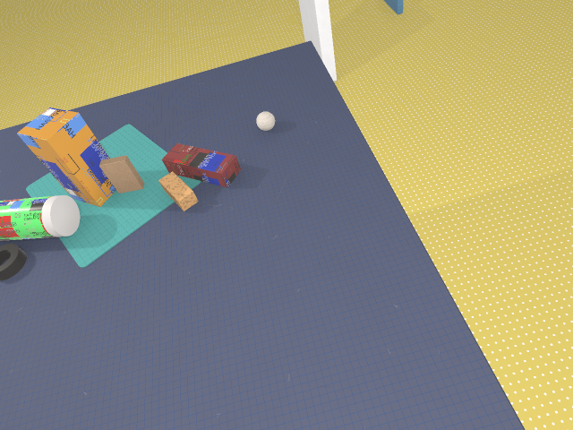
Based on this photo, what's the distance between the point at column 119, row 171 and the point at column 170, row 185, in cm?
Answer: 8.9 cm
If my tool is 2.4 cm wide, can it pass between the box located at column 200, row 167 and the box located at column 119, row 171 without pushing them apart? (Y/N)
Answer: Y
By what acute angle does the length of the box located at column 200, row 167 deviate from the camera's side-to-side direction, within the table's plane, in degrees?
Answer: 27 degrees
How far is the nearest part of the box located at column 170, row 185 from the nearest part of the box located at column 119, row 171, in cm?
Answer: 4.1 cm
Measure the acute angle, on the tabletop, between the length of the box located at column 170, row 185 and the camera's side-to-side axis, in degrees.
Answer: 51 degrees
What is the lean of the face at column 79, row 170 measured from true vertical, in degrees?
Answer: 0 degrees
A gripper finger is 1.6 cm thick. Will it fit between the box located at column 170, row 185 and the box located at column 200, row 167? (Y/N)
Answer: N
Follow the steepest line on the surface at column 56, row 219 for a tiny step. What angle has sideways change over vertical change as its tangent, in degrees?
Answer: 0 degrees
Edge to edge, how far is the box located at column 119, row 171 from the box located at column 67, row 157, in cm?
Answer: 0.5 cm
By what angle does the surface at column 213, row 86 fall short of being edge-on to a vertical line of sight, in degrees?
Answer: 90 degrees
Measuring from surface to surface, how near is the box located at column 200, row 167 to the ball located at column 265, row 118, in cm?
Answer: 9.3 cm
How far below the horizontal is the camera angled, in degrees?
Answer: 48 degrees
